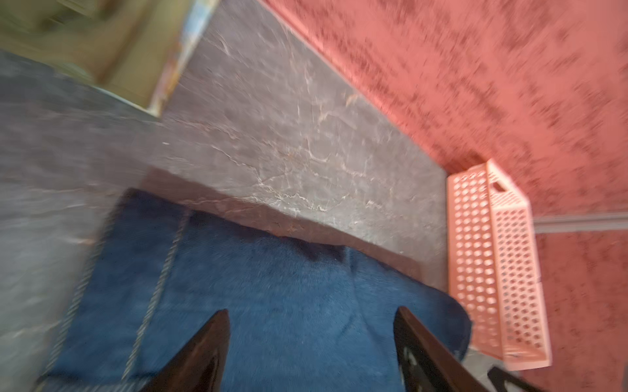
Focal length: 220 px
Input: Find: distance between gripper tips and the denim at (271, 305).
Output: 11.8 centimetres.
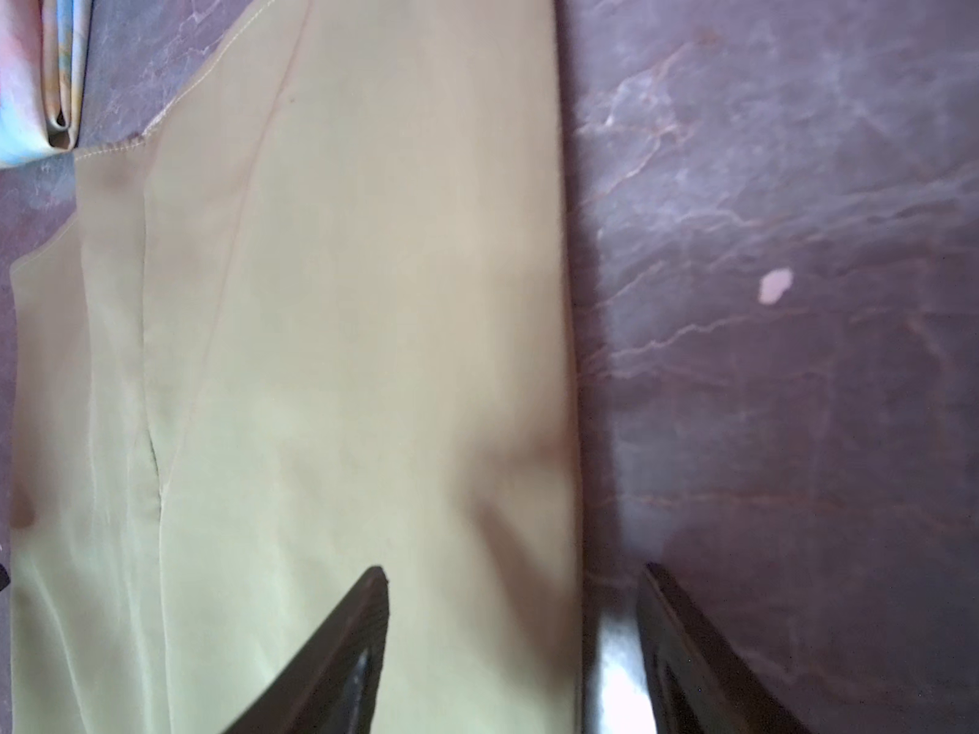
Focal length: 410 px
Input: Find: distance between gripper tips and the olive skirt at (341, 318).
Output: 8.9 centimetres.
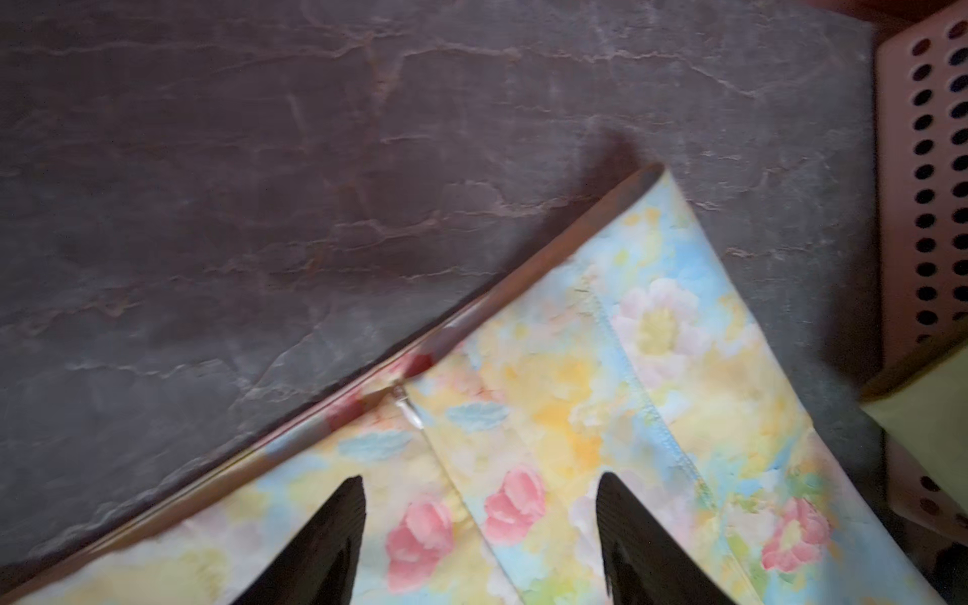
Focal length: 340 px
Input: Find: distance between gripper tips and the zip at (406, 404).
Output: 6.5 centimetres.
